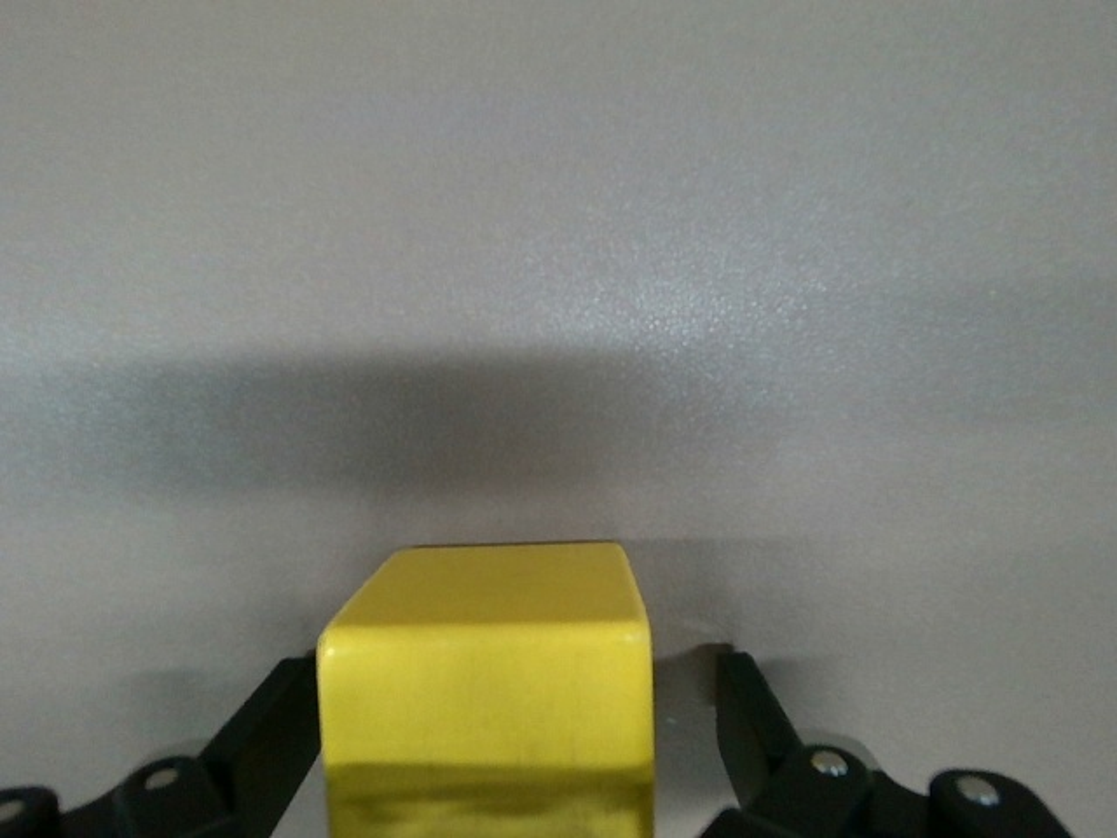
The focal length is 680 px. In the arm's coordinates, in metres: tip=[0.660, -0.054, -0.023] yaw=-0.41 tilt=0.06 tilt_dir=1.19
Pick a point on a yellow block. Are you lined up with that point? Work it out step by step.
Yellow block: at (486, 688)
Going straight down, the gripper lands at: (518, 667)
Gap right in the image ≈ -0.001 m
Gap up in the image ≈ 0.023 m, after correcting for the viewing angle (in raw pixels, the point is below the landing spot)
Image right, in the arm's axes = (cos(yaw), sin(yaw)) = (cos(-0.41), sin(-0.41)) = (0.917, -0.399)
Image up, in the arm's axes = (-sin(yaw), cos(yaw)) = (0.399, 0.917)
Move = gap right * image right + gap up * image up = -0.001 * (0.917, -0.399) + 0.023 * (0.399, 0.917) = (0.008, 0.021) m
New position = tip + move = (0.660, -0.054) + (0.008, 0.021) = (0.668, -0.033) m
Length of the move = sqrt(0.008^2 + 0.021^2) = 0.022 m
Lined up (within 0.02 m)? 0.022 >= 0.02, so no
